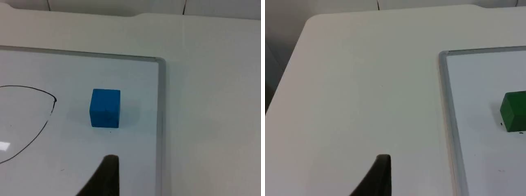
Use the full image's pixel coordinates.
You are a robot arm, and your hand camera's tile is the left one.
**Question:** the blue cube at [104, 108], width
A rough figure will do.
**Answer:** 5 cm.

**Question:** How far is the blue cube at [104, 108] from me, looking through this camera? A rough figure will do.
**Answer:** 41 cm.

